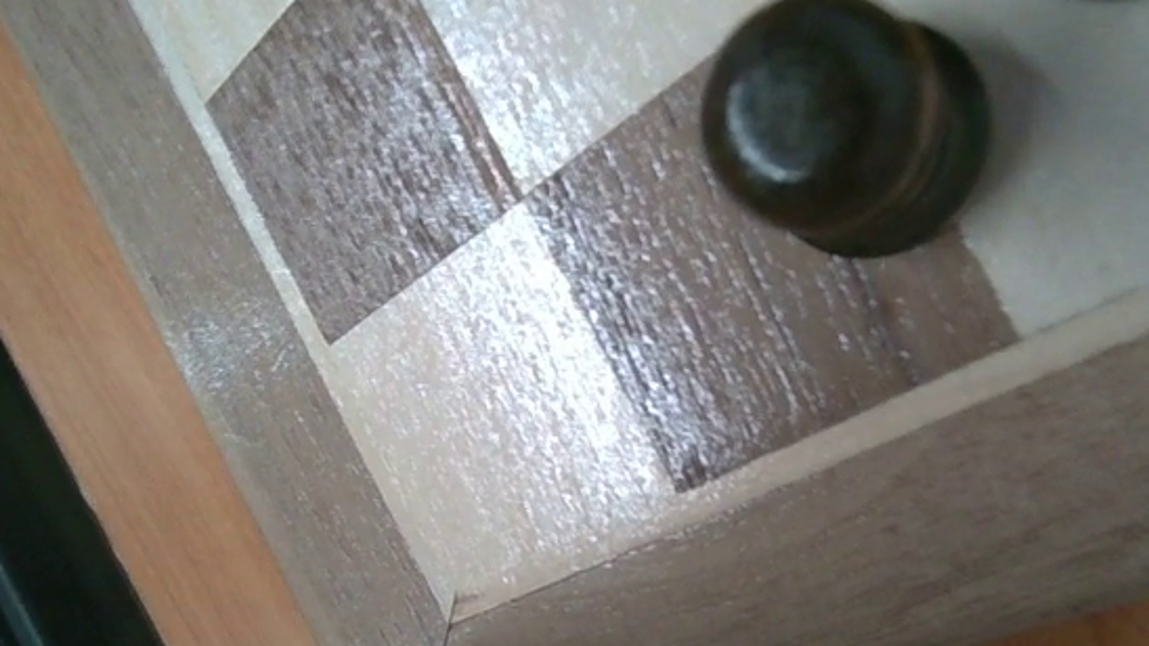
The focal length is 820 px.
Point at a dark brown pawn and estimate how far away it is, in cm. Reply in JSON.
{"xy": [843, 112], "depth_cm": 4.9}
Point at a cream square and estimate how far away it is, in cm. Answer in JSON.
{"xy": [562, 28], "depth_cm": 6.7}
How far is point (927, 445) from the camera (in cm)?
6.2
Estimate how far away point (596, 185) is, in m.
0.069
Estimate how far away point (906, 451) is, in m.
0.063
